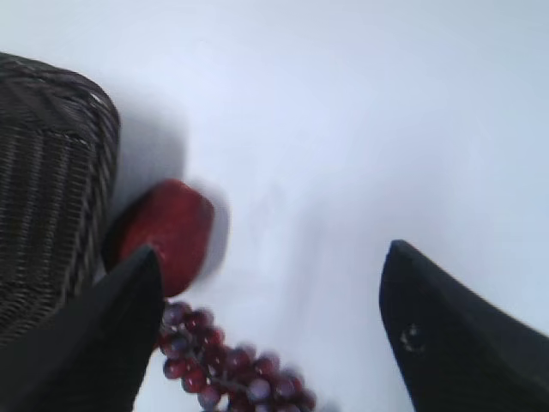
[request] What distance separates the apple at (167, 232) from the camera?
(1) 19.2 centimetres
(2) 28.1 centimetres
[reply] (2)
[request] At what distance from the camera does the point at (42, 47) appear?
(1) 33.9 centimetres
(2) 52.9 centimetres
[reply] (1)
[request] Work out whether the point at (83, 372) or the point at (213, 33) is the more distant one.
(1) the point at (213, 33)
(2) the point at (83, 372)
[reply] (1)
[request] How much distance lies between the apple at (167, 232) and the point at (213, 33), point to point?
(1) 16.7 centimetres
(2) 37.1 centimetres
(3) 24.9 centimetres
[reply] (1)
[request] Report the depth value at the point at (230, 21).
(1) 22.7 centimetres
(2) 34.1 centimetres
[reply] (2)
